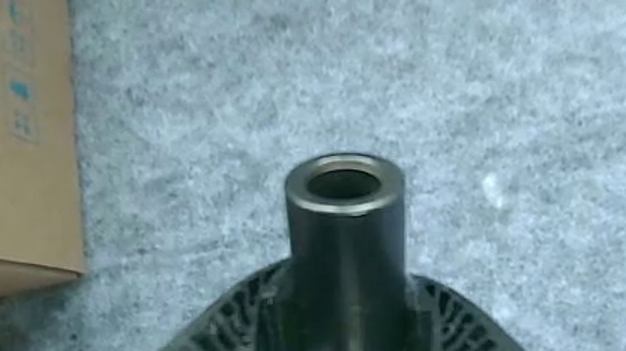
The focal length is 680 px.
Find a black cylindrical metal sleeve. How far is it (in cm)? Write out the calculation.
Position in the image: (346, 183)
Edges: (291, 274), (404, 267)
Span in the image = √((404 - 291)² + (274 - 267)²) = 113 px
Physical span ≈ 1.8 cm
Depth = focal length · physical span / span in the image = 680 · 1.8 / 113 = 10.8 cm
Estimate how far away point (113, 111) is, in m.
0.20
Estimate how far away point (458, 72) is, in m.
0.19
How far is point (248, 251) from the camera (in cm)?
18.2
